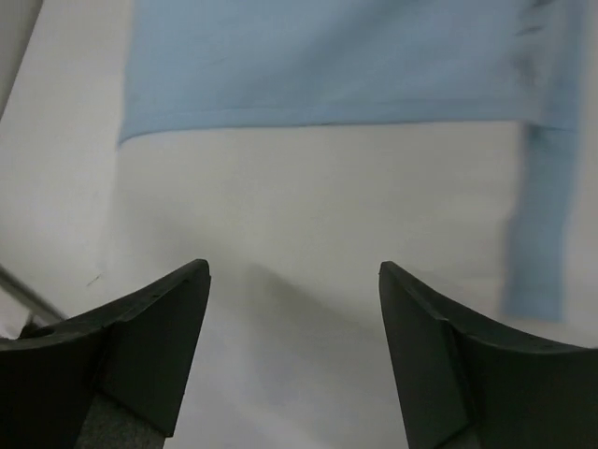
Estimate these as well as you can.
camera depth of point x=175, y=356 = 114 mm
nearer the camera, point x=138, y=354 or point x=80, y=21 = point x=138, y=354
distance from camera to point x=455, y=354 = 74 mm
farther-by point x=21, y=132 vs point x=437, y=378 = 418 mm
